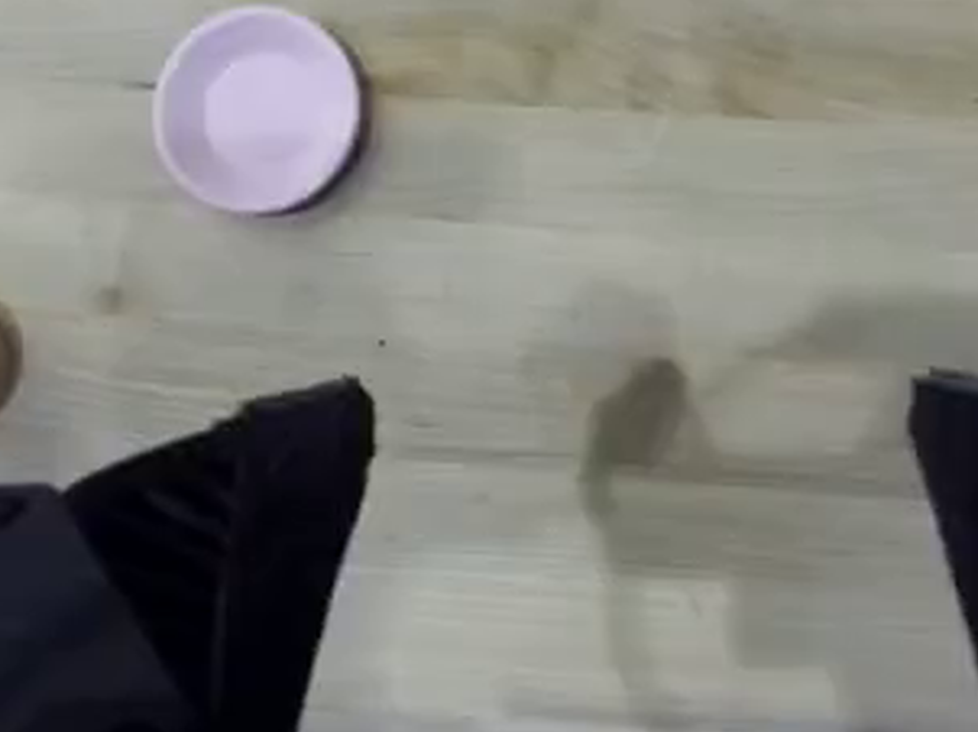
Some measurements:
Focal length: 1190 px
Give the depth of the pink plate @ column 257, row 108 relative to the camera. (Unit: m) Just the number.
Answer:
0.454
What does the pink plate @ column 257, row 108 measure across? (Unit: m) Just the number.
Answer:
0.082
